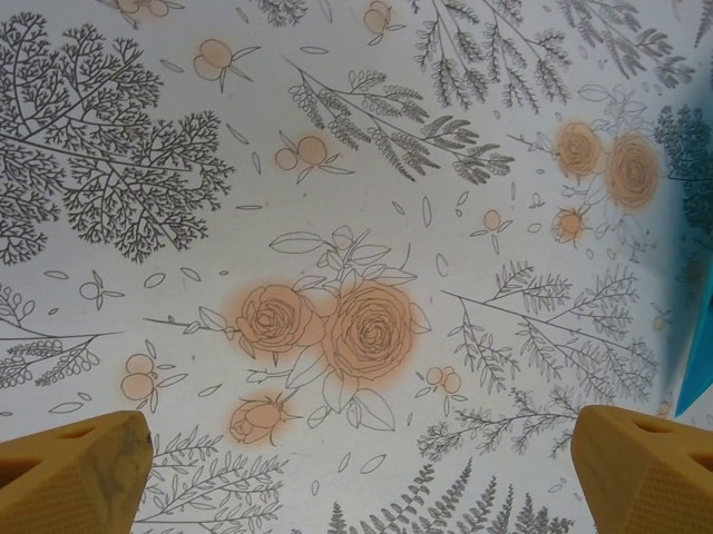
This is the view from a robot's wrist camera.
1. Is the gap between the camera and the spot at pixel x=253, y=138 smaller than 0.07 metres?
no
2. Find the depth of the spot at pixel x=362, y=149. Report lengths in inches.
7 inches
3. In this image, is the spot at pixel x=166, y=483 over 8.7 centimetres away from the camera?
yes
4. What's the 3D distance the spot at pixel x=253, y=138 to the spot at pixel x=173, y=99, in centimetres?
3 centimetres
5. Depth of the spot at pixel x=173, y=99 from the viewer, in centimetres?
15 centimetres
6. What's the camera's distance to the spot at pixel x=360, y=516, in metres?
0.19 metres
